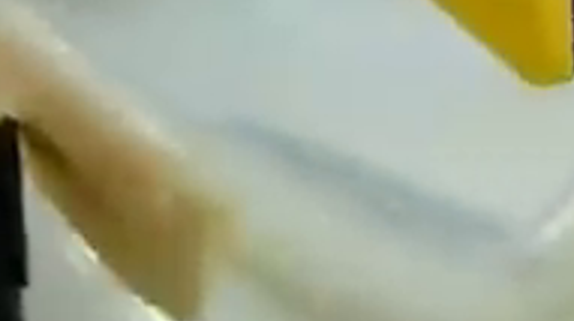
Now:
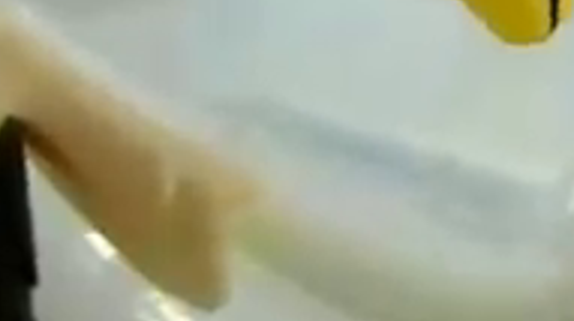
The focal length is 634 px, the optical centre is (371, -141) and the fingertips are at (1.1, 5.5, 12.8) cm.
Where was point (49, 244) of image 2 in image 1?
[40, 246]
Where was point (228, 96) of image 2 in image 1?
[220, 113]
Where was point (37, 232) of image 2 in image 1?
[29, 233]
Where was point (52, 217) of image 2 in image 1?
[44, 219]
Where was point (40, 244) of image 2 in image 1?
[31, 245]
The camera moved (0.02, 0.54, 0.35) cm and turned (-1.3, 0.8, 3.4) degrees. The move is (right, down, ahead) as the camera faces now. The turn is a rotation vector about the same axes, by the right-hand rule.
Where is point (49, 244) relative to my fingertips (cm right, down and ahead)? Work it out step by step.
In image 1: (40, 246)
Lens distortion: too large to triangulate
Estimated depth ≈ 13.9 cm
Right of the camera ≈ -9.2 cm
Down from the camera ≈ 11.0 cm
Offset = (right, down, depth) − fingertips = (-9.2, 11.0, 13.9) − (1.1, 5.5, 12.8) = (-10.3, 5.5, 1.1) cm
Between the fingers? no
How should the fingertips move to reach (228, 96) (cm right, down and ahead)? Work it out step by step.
In image 1: (220, 113)
Lens distortion: too large to triangulate
Estimated depth ≈ 11.2 cm
Right of the camera ≈ -2.7 cm
Down from the camera ≈ 4.5 cm
Offset = (right, down, depth) − fingertips = (-2.7, 4.5, 11.2) − (1.1, 5.5, 12.8) = (-3.8, -1.0, -1.6) cm
Between the fingers? maybe
